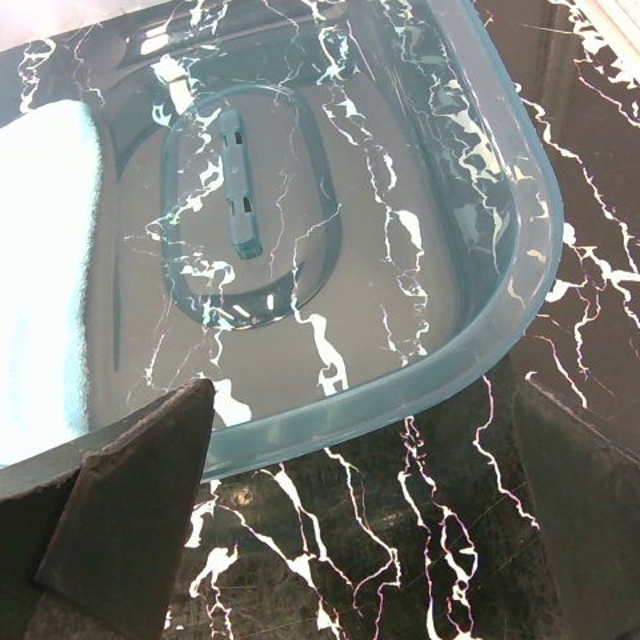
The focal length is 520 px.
Is the blue towel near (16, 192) sitting left or right of the fingertips? Use a full sentence. Compared with the jaws, the blue towel is off to the left.
What forward distance along the gripper's axis separates the fingertips from the blue towel in centimetres? Round it. Use a full sentence. Counting only the direction the gripper points, the blue towel is ahead of the jaw tips by 19cm.
